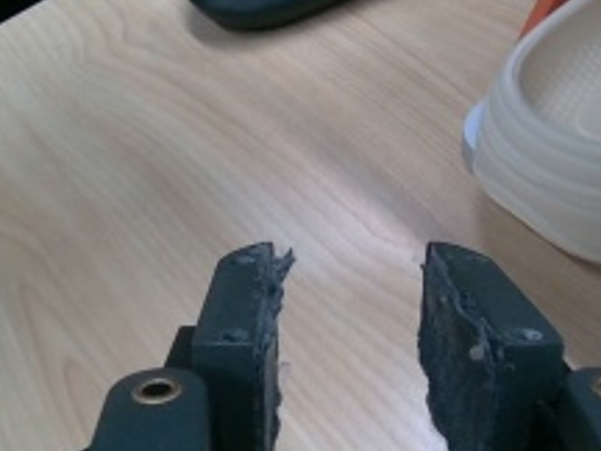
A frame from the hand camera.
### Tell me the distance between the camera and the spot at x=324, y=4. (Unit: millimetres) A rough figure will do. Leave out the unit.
337

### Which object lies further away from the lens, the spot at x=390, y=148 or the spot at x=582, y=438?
spot at x=390, y=148

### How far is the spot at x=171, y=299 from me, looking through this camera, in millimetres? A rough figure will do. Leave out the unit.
245

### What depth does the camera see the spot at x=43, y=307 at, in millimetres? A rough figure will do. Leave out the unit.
254

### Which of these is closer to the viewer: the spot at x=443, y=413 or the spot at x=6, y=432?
spot at x=443, y=413

